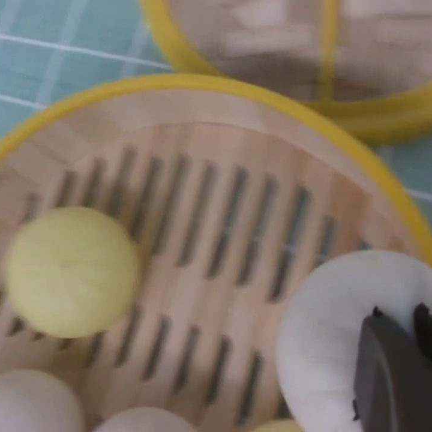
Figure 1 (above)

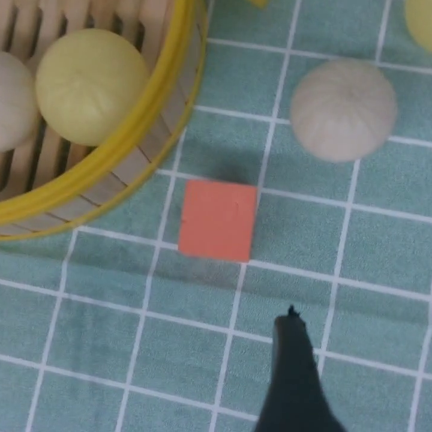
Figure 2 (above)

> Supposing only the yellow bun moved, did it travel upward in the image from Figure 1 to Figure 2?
yes
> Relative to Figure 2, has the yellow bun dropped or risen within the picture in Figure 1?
dropped
